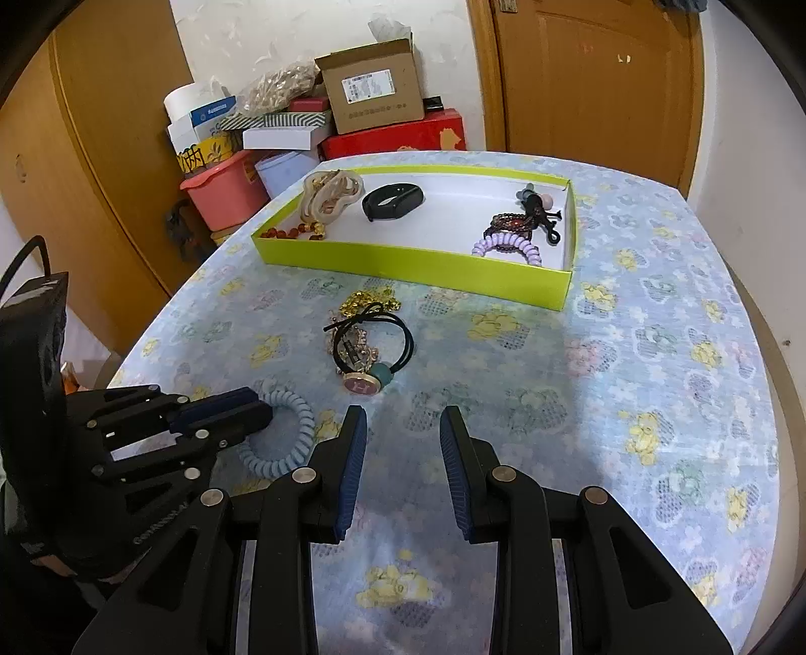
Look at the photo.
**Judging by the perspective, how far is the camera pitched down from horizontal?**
48°

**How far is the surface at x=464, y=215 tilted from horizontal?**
0°

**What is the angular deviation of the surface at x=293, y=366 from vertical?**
90°

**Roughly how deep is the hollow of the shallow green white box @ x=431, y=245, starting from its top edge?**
30 mm

